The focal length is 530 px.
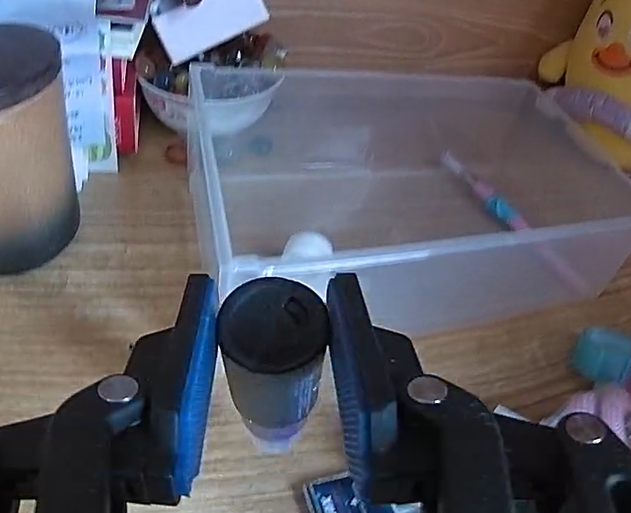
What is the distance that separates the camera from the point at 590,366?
0.253 m

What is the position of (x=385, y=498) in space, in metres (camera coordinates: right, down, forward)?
(0.011, 0.039, 0.076)

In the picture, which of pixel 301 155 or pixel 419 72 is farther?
pixel 419 72

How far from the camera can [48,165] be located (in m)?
0.229

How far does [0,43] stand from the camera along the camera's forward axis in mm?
205

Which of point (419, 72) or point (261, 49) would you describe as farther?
point (419, 72)

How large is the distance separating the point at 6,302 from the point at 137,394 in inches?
8.19

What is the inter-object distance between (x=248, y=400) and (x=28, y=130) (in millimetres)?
164

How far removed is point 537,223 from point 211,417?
0.869 feet

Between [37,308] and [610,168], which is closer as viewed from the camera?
[37,308]

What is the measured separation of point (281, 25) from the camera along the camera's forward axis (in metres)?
0.393

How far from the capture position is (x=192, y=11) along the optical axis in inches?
11.72

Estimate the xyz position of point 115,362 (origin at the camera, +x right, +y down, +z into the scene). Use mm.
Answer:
(-94, 53, 234)

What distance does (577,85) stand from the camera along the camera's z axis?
41.4 centimetres

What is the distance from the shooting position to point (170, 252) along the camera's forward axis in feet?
0.953

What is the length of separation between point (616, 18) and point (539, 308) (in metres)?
0.273

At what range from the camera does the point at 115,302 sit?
10.20 inches

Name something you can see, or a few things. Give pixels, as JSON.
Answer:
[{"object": "clear bin", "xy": [412, 195]}]
